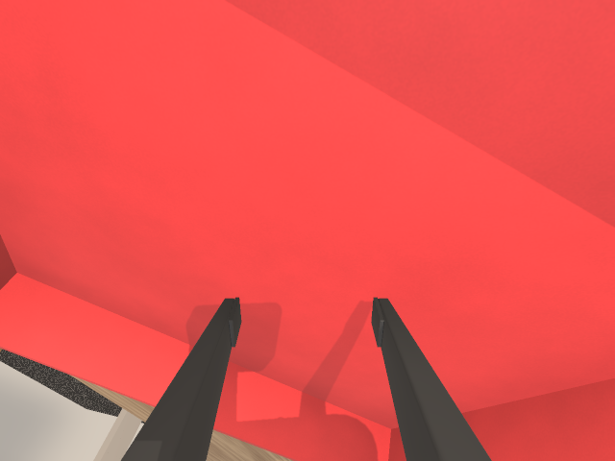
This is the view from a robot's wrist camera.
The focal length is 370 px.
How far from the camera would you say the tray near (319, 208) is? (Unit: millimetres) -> It's 119 millimetres away.
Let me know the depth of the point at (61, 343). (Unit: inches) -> The camera is 8.5 inches from the point at (61, 343).
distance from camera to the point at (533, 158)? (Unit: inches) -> The camera is 3.5 inches from the point at (533, 158).
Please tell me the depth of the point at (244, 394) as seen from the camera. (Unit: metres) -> 0.240 metres, roughly.
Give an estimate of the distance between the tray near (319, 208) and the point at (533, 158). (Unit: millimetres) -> Around 60 millimetres.
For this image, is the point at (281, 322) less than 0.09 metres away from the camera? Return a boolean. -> false
